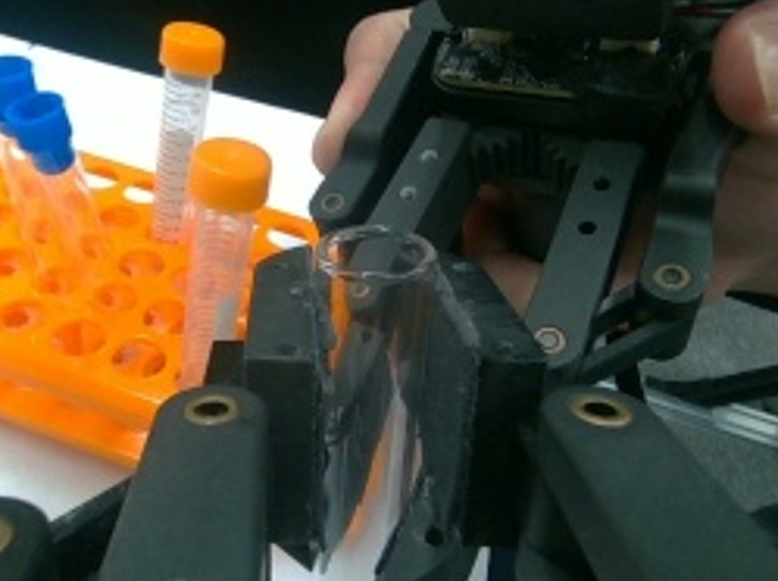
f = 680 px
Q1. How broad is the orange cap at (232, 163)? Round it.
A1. About 2 cm.

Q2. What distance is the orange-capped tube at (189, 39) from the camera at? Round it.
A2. About 22 cm.

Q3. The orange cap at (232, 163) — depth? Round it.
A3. About 17 cm.

